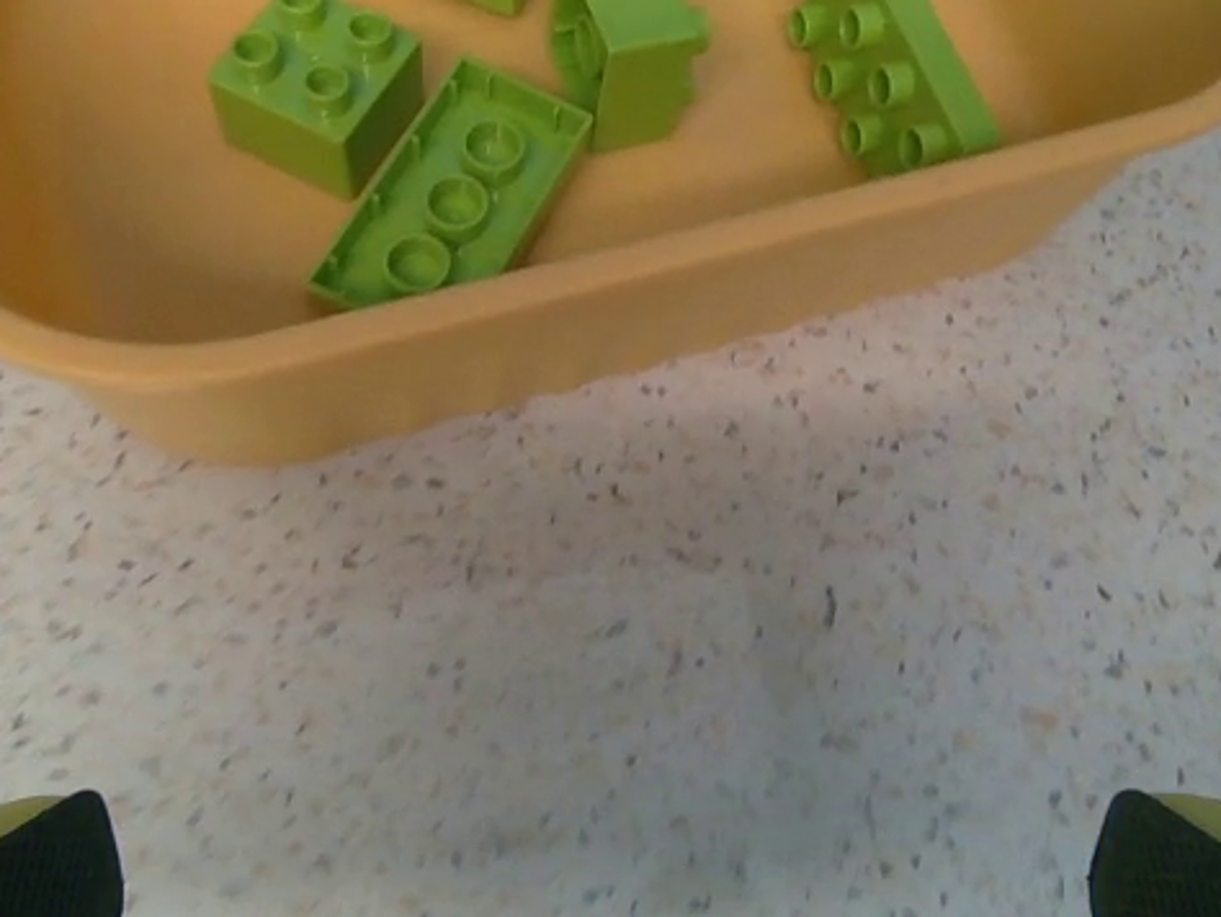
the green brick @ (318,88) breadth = 37 mm
